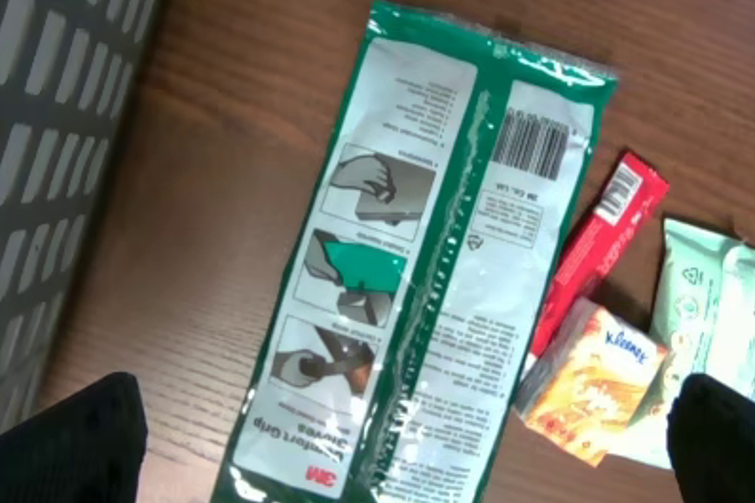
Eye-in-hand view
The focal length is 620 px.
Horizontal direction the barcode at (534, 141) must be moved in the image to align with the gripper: left.
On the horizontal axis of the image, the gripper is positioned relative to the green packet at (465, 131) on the left.
